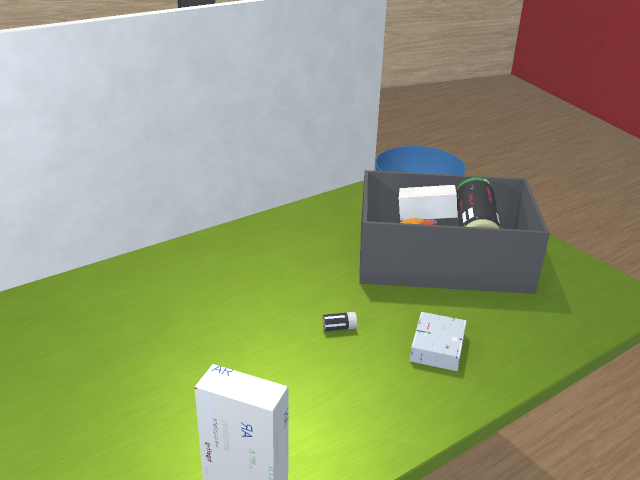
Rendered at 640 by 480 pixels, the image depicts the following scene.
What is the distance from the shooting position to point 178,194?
1449 mm

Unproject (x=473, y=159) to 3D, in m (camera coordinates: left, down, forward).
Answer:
(-0.756, -0.396, 3.379)

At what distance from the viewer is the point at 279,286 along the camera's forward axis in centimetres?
116.5

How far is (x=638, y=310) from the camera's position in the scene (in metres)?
1.13

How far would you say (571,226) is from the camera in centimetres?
283.1

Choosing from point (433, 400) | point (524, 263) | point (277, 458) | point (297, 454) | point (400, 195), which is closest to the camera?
point (277, 458)

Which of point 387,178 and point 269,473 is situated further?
point 387,178

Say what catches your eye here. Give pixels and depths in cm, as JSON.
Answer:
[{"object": "jar", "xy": [477, 204], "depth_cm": 117.1}, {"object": "box", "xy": [438, 341], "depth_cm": 100.7}]

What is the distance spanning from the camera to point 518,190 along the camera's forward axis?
128.1 cm

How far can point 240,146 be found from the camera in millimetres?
1489

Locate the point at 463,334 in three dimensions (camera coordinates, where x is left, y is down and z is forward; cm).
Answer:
(-21.4, 14.1, 102.3)

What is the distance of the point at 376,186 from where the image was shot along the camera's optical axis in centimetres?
129.6

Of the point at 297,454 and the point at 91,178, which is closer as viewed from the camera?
the point at 297,454

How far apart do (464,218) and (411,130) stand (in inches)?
101.76

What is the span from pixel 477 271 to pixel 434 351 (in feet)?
0.72

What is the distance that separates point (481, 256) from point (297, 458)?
476 millimetres

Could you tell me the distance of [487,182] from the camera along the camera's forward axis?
1.22 metres

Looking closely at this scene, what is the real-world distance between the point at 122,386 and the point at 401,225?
493 millimetres
